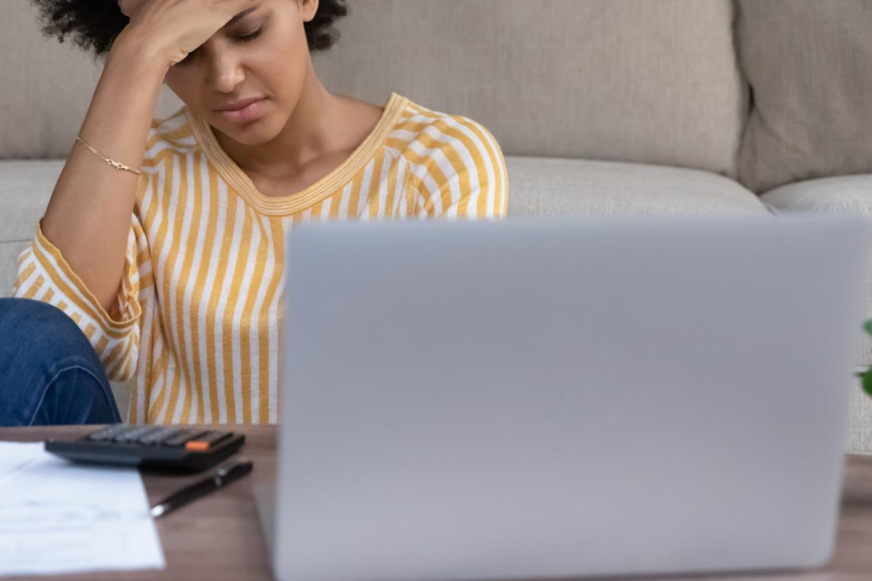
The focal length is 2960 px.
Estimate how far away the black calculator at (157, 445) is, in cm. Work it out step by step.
Opposite edges: (44, 445), (237, 452)
True span parallel to the image plane ≈ 17.7 cm
Apparent span = √((237 - 44)² + (452 - 445)²) = 193 px
Depth = focal length × true span / apparent span = 2960 × 17.7 / 193 = 271.5 cm
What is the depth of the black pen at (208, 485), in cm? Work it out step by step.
Opposite edges: (151, 513), (251, 461)
True span parallel to the image plane ≈ 10.2 cm
Apparent span = √((251 - 151)² + (513 - 461)²) = 113 px
Depth = focal length × true span / apparent span = 2960 × 10.2 / 113 = 267.2 cm
